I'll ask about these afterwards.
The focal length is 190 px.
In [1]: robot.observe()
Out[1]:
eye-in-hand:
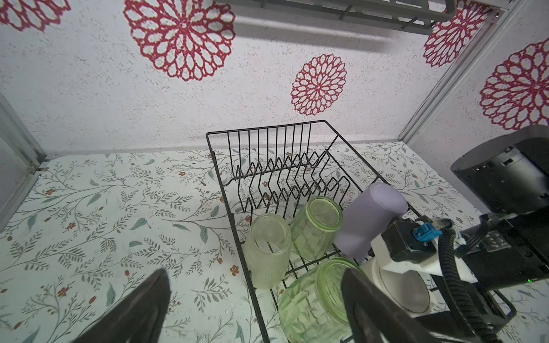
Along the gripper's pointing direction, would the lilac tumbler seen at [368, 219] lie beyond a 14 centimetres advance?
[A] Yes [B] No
[A]
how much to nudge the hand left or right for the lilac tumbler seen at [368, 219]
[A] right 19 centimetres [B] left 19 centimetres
[A]
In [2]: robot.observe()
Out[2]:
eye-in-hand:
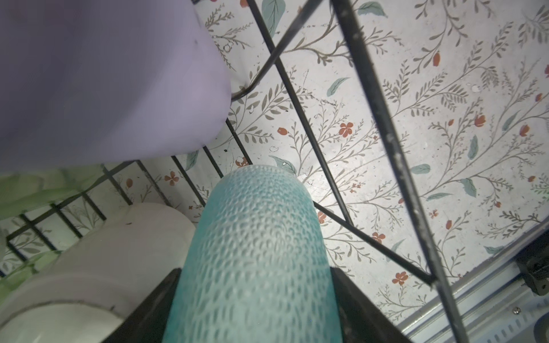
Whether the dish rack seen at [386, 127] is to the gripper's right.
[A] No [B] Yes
[B]
